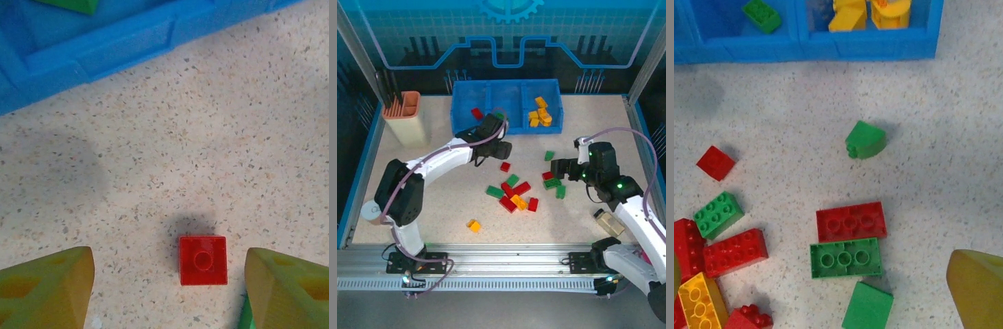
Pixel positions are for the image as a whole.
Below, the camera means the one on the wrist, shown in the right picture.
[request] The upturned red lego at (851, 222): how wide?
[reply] 3.0 centimetres
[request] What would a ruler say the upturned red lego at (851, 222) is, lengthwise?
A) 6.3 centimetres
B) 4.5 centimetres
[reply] A
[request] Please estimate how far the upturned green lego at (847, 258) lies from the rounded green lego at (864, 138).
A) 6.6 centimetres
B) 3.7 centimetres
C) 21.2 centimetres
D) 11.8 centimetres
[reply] D
